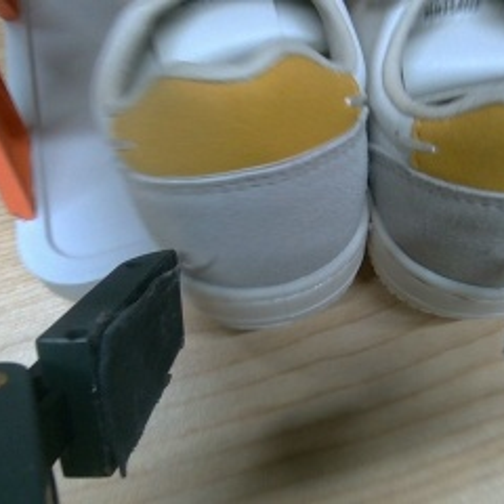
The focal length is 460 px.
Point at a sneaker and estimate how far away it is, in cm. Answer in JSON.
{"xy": [232, 112], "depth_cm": 8.2}
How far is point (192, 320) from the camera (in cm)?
14.4
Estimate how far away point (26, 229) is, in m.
0.146
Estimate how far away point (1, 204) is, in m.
0.165
